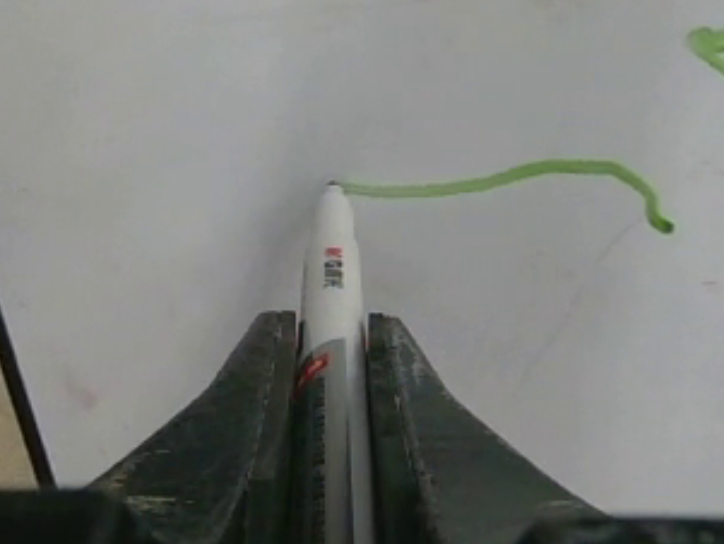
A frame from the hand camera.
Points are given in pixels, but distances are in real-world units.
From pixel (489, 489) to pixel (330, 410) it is 35 mm.
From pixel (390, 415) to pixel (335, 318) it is 37 mm.
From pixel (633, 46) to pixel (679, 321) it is 50 mm.
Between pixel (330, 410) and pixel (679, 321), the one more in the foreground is pixel (330, 410).
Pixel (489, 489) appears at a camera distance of 83 mm.
